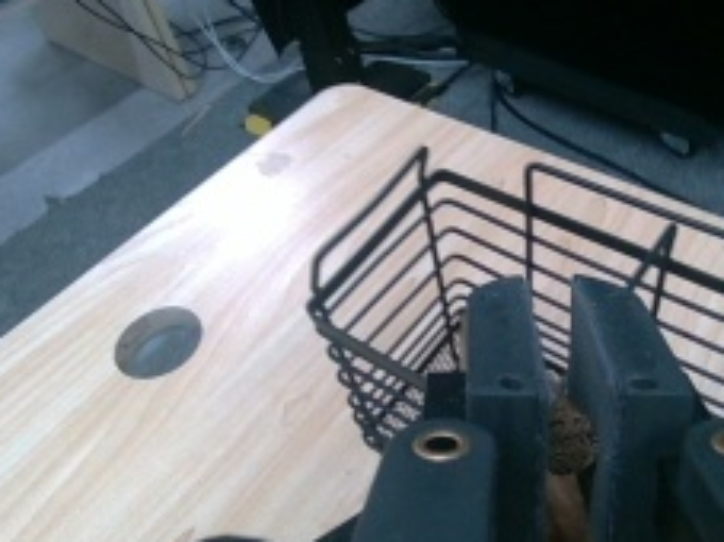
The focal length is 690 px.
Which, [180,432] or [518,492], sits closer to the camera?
[518,492]

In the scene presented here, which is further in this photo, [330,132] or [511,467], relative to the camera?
[330,132]

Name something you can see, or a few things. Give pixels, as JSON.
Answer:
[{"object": "thin brown stick", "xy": [572, 444]}]

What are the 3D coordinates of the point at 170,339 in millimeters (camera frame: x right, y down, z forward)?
(-106, 39, 415)

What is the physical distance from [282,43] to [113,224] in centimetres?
49.5

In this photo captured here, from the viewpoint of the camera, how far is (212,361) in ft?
1.301

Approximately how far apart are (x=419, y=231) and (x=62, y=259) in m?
1.132

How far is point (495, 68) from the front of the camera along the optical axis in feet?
4.692

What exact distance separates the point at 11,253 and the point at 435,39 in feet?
3.199

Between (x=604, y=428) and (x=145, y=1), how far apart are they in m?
1.627

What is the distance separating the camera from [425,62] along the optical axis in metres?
1.590

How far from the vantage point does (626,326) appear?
8.7 cm

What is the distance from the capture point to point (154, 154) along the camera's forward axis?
62.00 inches

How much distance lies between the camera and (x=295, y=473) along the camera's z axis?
34.0cm

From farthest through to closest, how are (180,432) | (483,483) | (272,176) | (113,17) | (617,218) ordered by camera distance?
(113,17) > (272,176) > (617,218) > (180,432) > (483,483)

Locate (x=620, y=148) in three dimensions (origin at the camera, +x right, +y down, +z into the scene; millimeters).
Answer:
(517, -247, 1331)

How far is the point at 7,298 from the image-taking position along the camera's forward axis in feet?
4.466

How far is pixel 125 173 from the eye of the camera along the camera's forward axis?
1547 mm
